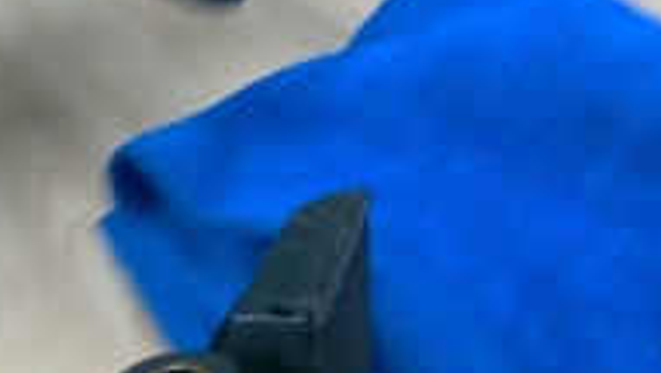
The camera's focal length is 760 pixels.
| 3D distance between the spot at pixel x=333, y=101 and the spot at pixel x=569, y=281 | 81mm |
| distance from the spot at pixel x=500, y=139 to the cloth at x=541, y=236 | 27mm |
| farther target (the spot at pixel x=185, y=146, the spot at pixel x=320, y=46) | the spot at pixel x=320, y=46 |
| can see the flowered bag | false |
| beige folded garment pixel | no beige folded garment visible |
